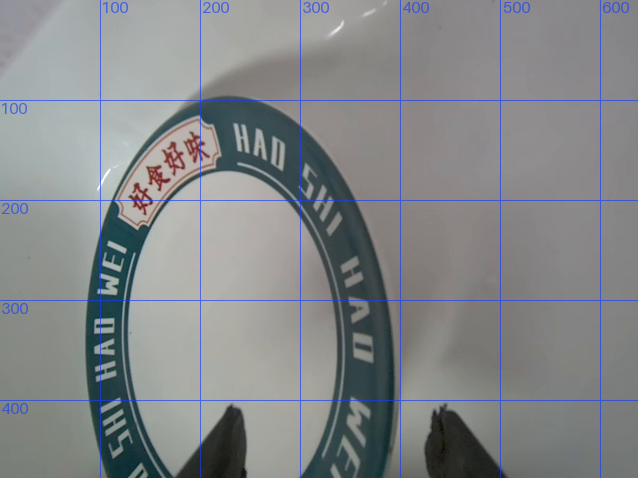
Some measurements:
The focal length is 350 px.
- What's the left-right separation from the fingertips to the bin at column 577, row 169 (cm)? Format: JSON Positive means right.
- {"right_cm": 7.0}
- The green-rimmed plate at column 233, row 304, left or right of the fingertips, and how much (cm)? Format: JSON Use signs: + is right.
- {"right_cm": -4.5}
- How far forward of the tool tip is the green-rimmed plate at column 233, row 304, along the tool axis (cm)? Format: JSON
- {"value_cm": 6.2}
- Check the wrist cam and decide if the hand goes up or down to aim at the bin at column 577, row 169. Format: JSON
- {"value": "up"}
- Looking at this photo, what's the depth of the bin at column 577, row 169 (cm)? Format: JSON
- {"value_cm": 10.2}
